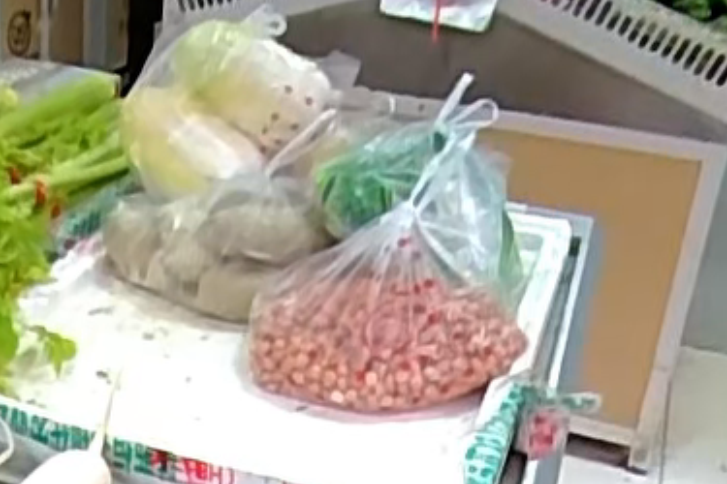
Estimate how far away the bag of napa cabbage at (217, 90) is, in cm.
111.7
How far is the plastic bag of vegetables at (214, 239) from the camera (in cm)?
107.2
